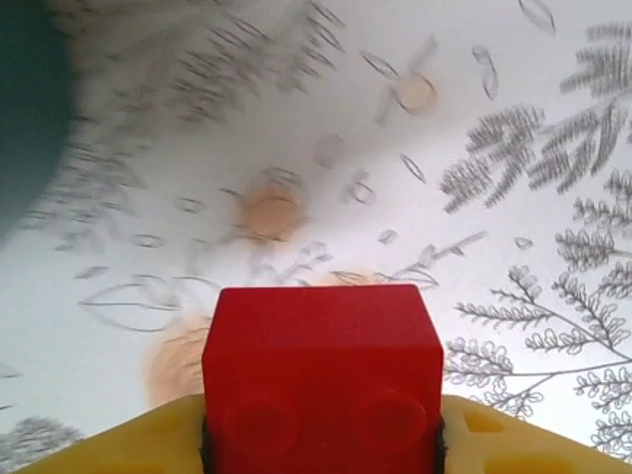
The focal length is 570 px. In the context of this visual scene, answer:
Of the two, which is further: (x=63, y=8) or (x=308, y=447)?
(x=63, y=8)

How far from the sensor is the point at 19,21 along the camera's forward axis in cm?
11.2

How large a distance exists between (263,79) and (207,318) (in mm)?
67

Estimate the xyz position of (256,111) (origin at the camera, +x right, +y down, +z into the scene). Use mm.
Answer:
(-15, -32, 144)

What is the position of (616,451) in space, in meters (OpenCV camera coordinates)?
(0.087, 0.062, 0.166)

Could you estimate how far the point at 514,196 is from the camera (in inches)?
5.83

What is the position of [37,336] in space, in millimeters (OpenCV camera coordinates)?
(-80, 28, 162)

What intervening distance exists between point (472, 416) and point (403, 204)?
0.074 metres

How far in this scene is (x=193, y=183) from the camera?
0.491 feet

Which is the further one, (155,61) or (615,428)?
(615,428)

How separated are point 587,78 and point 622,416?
0.096 m

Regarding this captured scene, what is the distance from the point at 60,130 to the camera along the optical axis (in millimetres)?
136

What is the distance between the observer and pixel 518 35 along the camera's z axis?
0.453 feet

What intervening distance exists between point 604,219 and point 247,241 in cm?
9.5

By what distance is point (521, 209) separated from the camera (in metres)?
0.149

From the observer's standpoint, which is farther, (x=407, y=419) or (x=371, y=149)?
(x=371, y=149)

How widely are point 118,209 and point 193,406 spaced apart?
79 millimetres

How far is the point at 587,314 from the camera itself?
156mm

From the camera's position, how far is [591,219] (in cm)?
14.9

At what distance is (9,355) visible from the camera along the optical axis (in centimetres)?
16.4

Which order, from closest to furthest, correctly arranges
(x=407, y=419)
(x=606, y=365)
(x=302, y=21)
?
(x=407, y=419) < (x=302, y=21) < (x=606, y=365)

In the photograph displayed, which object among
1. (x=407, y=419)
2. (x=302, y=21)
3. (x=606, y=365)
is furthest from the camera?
(x=606, y=365)

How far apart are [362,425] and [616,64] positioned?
11.4cm
